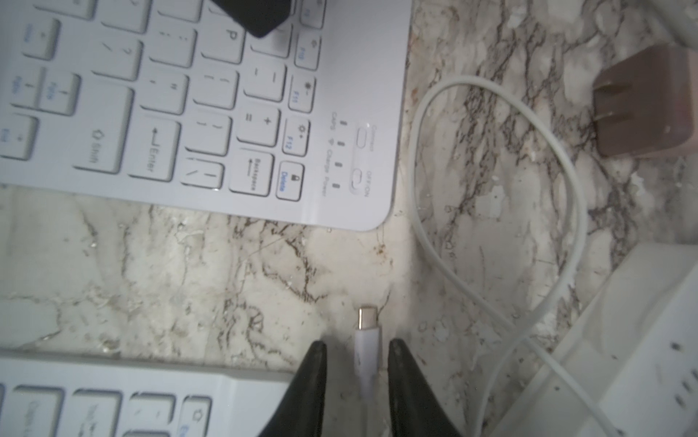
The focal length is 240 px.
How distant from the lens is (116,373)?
87 millimetres

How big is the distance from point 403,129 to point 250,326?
0.100 metres

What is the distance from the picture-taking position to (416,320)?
0.351ft

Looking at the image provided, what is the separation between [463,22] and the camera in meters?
0.117

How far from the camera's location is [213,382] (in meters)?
0.092

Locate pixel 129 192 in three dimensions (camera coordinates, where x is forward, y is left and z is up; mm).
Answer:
(90, 81, 8)

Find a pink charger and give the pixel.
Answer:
(650,106)

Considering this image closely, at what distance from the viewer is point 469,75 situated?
4.58 inches

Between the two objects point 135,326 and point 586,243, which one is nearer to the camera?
point 135,326

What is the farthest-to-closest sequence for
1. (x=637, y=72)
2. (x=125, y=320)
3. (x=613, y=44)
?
1. (x=613, y=44)
2. (x=637, y=72)
3. (x=125, y=320)

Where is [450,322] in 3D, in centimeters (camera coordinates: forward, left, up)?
(11.0, -4.5, -4.4)

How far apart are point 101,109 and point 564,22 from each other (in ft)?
0.701

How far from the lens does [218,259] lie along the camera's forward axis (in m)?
0.095

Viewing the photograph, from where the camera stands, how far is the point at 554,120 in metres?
0.124

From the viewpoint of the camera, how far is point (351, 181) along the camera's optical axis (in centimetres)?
10.4

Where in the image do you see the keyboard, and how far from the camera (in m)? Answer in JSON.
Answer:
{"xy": [264, 113], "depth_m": 0.096}

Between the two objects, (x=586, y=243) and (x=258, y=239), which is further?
(x=586, y=243)

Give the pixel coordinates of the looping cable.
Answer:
(581,212)

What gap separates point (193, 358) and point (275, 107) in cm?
9.5

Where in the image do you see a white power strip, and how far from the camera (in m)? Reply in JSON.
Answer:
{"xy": [622, 359], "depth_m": 0.099}

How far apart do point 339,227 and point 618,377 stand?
12.4cm
